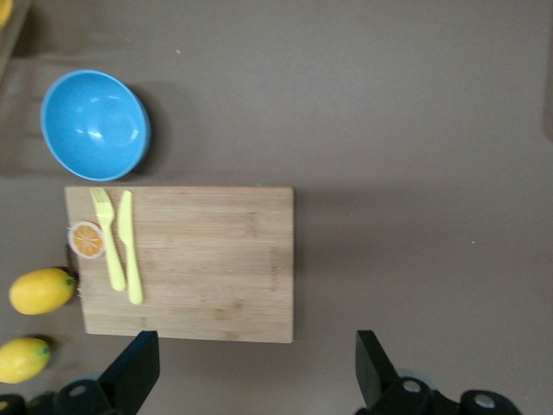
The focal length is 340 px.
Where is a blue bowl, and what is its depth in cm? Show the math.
Location: (95, 121)
Edges: (58, 160), (129, 89)
Apparent span = √((129 − 58)² + (160 − 89)²) = 100 px
True span ≈ 13.1 cm
Depth = focal length × true span / apparent span = 340 × 13.1 / 100 = 44.5 cm
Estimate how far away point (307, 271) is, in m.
0.493
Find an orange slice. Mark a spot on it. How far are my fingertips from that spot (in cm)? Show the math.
Where the fingertips would meet: pixel (258, 337), depth ≈ 16.4 cm
Orange slice: pixel (85, 237), depth ≈ 49.0 cm
Ahead = object depth − fingertip depth = 49.0 − 16.4 = 32.6 cm
Right of the fingertips ≈ -27.6 cm
Down from the fingertips ≈ -2.4 cm
Distance = √(ahead² + right² + down²) = √(32.6² + (-27.6)² + (-2.4)²) = 42.8 cm
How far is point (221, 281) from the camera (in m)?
0.492
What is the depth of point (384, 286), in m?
0.489
